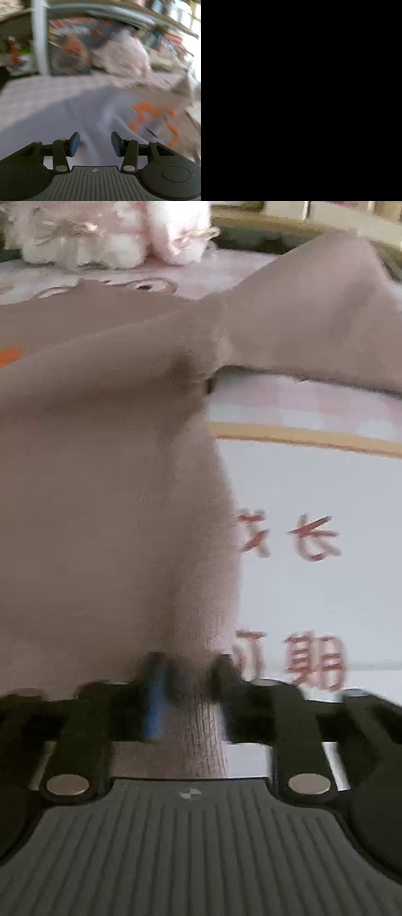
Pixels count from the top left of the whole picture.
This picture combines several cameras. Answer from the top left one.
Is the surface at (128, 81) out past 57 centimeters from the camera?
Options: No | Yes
No
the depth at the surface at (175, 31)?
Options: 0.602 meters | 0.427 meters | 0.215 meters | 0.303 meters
0.427 meters
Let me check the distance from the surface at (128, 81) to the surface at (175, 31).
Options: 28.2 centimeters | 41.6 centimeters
41.6 centimeters
